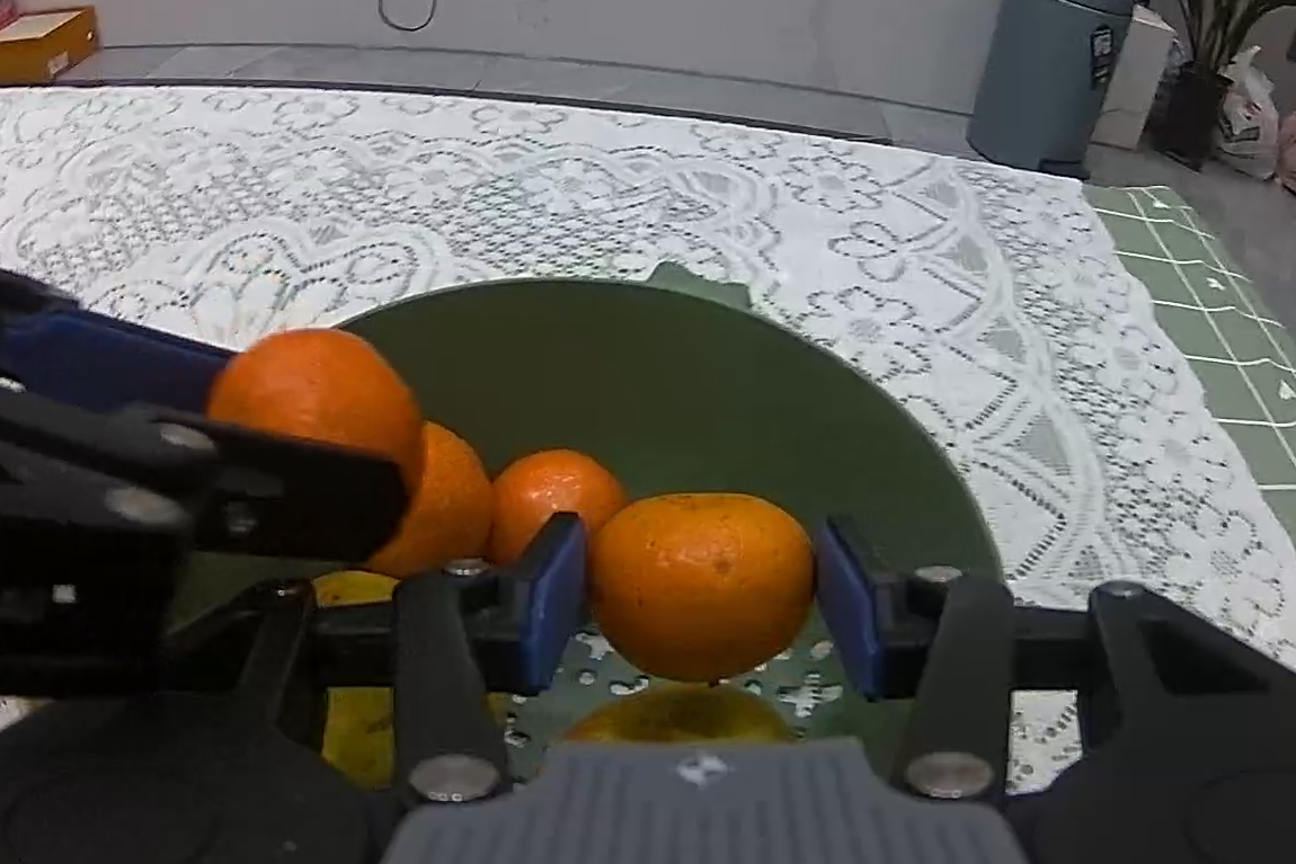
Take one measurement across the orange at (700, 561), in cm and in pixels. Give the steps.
Real size ≈ 3.3 cm
Edge pixels: (700, 493), (700, 682)
Size in the image = 682 − 493 = 189 px
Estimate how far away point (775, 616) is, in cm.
13.5
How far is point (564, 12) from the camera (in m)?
1.595
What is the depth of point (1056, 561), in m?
0.284
